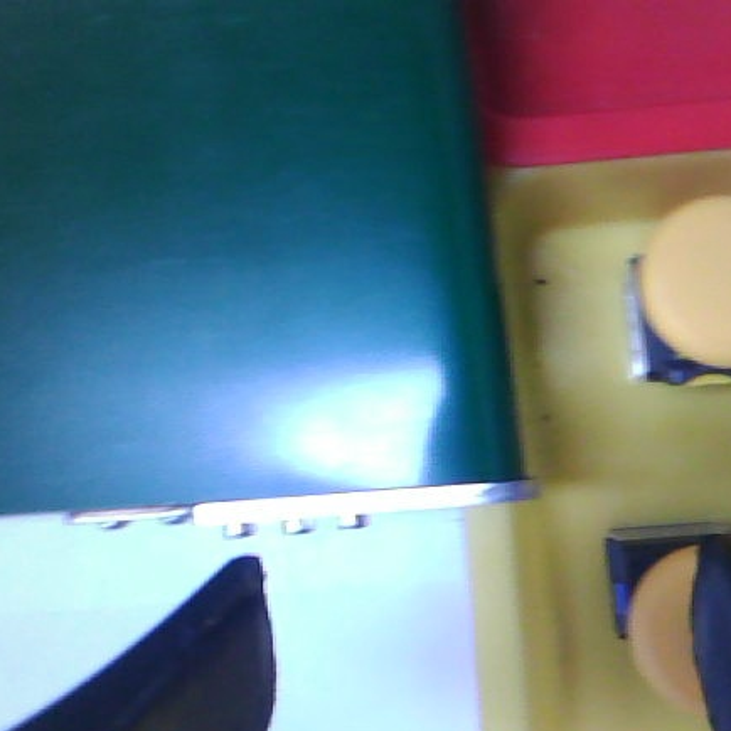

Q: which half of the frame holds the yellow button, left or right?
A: right
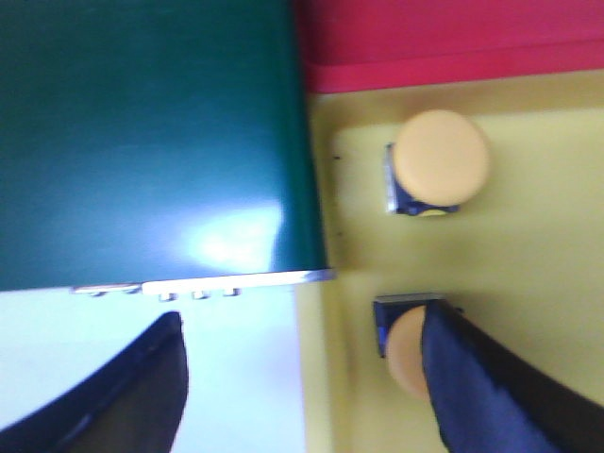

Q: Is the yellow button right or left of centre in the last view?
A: right
